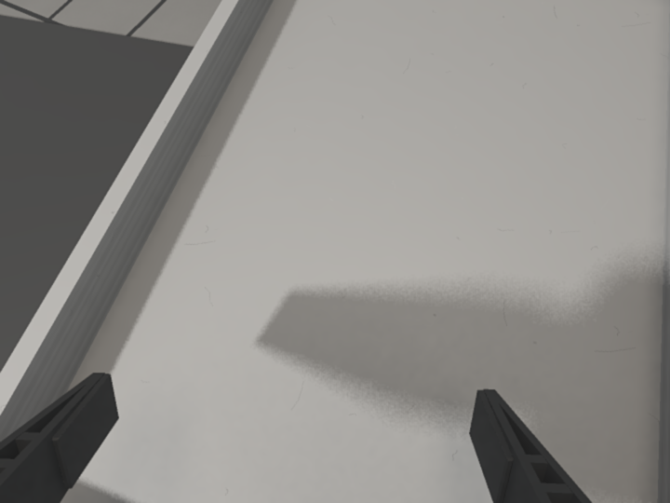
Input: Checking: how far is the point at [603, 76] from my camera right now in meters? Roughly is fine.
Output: 0.18
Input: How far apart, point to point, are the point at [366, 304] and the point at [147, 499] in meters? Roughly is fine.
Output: 0.09
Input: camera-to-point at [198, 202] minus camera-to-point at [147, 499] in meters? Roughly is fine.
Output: 0.04
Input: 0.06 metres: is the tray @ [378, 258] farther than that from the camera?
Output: yep
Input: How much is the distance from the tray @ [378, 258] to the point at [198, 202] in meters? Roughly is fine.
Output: 0.08
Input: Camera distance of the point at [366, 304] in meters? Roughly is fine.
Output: 0.15
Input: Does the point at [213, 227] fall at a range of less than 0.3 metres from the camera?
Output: yep
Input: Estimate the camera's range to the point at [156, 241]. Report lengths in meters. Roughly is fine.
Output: 0.17
